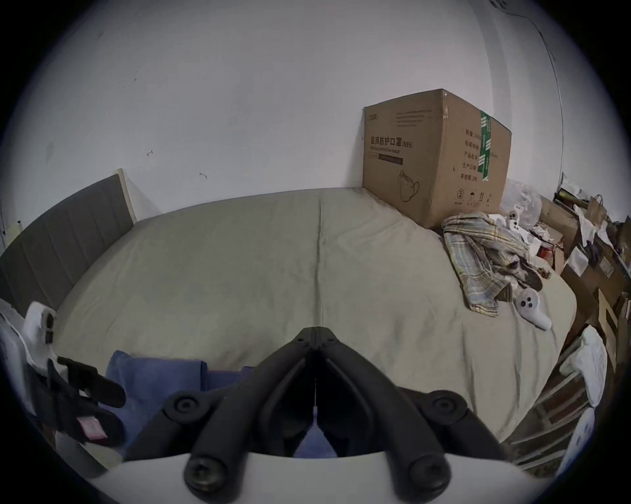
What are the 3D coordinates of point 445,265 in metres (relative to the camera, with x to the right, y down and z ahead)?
(0.333, 0.035, 0.401)

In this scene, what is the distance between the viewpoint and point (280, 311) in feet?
1.014

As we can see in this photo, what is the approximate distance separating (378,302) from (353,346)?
0.104 meters

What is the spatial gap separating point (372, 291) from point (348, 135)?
938 mm

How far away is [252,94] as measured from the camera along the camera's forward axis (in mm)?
694

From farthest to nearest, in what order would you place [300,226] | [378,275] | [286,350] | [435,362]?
[300,226]
[378,275]
[435,362]
[286,350]

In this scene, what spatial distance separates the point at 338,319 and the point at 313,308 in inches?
1.93

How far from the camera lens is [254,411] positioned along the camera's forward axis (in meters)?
0.041

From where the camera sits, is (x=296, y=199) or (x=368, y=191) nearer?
(x=296, y=199)

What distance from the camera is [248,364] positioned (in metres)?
0.224

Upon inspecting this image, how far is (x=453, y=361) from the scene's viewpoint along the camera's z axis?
20.1cm

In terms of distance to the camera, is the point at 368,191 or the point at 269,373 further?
the point at 368,191

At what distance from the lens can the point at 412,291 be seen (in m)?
0.337

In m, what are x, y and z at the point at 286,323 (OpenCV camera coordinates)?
(-0.047, 0.116, 0.287)

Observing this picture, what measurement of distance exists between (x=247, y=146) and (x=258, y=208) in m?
0.394

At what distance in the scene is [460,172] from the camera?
1.610ft

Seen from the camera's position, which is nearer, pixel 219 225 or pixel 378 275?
pixel 378 275

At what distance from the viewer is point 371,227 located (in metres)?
0.580

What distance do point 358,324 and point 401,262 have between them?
8.52 inches

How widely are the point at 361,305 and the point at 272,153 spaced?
905 mm

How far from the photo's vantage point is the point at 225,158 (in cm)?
84.7

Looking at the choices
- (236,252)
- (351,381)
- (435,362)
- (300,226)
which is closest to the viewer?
(351,381)

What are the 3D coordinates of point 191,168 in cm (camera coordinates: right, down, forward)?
(-68.7, -46.7, 81.8)
